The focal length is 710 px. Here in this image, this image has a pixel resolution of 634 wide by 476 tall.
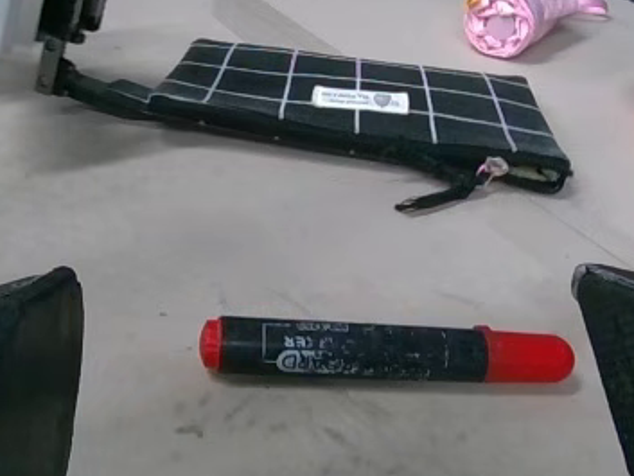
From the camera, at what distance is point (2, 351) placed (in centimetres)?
6.9

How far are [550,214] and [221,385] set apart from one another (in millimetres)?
193

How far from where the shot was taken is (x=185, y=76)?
38.4 centimetres

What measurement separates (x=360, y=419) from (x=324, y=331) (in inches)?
1.17

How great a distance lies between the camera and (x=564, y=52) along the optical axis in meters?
0.540

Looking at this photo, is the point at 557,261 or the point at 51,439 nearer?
the point at 51,439

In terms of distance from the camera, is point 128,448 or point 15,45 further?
point 15,45

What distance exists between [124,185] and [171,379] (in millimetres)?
122

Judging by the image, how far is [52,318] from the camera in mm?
86

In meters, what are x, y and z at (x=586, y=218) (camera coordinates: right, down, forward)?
(0.128, -0.010, 0.350)

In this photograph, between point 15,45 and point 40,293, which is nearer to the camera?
point 40,293

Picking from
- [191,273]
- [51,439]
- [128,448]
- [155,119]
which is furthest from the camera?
[155,119]

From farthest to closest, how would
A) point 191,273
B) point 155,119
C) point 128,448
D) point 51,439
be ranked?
point 155,119 → point 191,273 → point 128,448 → point 51,439

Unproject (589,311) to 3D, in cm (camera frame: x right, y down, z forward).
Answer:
(3.7, 1.0, 10.0)

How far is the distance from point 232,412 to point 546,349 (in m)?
0.107

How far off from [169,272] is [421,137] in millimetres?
152

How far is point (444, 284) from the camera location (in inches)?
11.46

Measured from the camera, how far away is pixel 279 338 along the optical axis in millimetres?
230

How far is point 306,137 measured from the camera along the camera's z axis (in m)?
0.360

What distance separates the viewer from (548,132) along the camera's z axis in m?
0.386

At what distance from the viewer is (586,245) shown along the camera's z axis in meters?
0.330

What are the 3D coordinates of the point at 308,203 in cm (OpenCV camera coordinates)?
(-0.4, -1.6, 32.9)

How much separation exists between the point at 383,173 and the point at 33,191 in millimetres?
170
